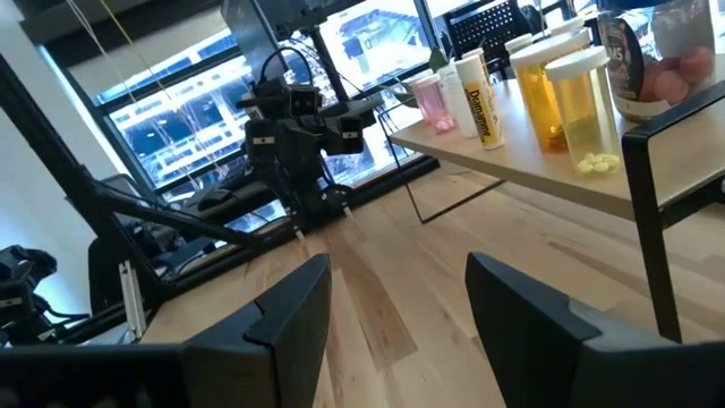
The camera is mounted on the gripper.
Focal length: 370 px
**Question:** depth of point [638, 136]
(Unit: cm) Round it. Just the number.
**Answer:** 15

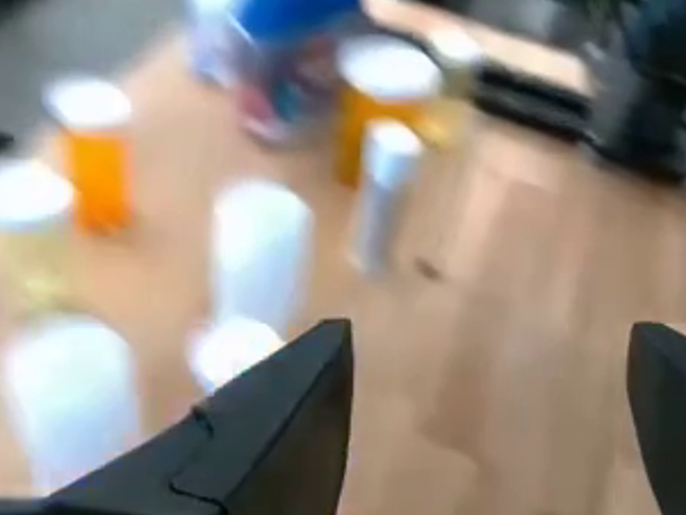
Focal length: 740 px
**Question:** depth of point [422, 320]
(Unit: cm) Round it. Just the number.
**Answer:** 52

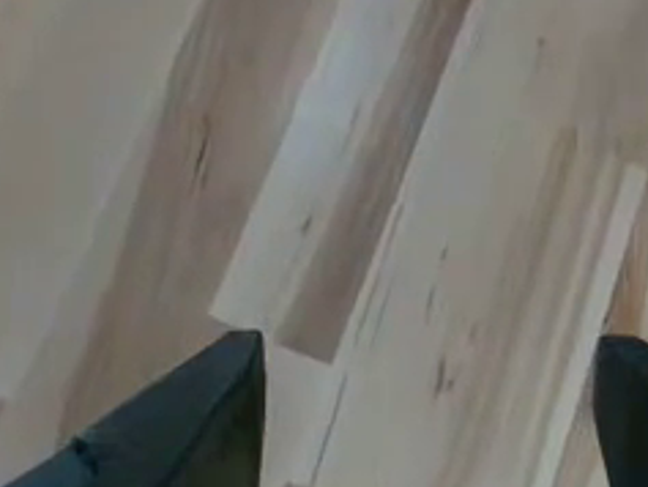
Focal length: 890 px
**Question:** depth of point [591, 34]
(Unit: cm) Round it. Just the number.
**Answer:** 33

